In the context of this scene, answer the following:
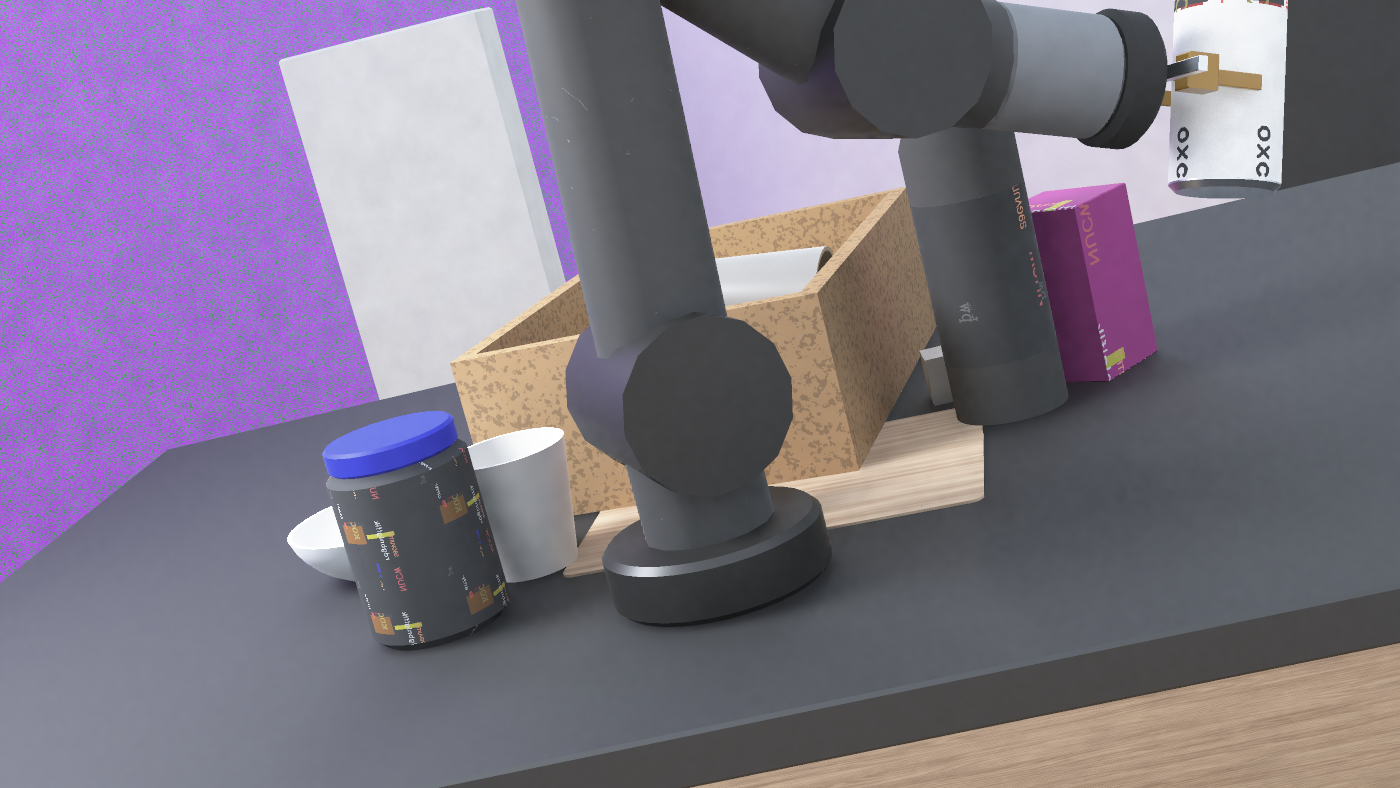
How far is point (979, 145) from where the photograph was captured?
1.117m

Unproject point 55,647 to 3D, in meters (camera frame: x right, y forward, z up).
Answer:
(-0.442, 1.209, -0.174)

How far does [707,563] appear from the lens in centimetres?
92.9

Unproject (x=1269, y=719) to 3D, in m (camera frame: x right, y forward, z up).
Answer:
(0.766, 2.370, -0.438)

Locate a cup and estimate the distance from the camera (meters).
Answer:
(527,501), 1.070 meters

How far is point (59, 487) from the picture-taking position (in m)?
3.334

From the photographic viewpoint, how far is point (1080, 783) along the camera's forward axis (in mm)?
2329

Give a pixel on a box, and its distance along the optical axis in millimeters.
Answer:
(1093, 280), 1187 millimeters

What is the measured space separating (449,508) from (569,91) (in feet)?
0.832

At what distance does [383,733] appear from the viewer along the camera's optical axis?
90.6 cm

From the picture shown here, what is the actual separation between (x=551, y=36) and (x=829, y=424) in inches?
13.75

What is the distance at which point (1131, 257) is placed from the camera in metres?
1.220

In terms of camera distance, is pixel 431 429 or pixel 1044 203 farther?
pixel 1044 203

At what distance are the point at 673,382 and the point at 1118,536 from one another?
0.245 metres

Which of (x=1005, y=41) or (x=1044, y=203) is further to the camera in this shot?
(x=1044, y=203)

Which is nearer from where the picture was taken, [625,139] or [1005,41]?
[625,139]

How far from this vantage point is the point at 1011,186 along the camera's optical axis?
1132 millimetres

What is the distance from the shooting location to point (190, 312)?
11.678ft

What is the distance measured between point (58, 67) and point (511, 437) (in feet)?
8.441
